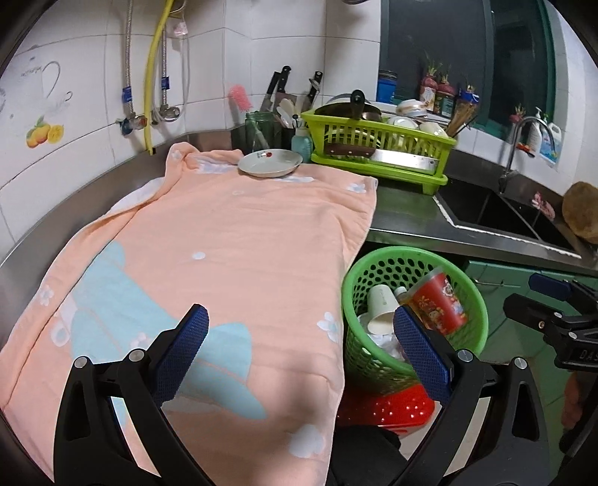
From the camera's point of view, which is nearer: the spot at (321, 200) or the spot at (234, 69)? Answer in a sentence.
Checking the spot at (321, 200) against the spot at (234, 69), the one with less depth is the spot at (321, 200).

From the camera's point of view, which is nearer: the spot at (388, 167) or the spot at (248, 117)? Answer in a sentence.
Checking the spot at (388, 167) against the spot at (248, 117), the one with less depth is the spot at (388, 167).

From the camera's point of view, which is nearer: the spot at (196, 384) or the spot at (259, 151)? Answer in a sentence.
Checking the spot at (196, 384) against the spot at (259, 151), the one with less depth is the spot at (196, 384).

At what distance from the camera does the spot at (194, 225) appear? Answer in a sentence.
From the viewpoint of this photo, the spot at (194, 225) is 40.4 centimetres away.

